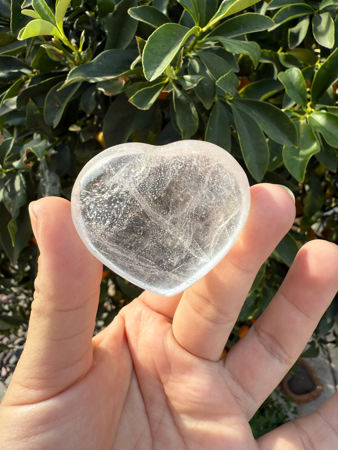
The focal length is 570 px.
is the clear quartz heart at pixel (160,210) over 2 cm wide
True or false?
True.
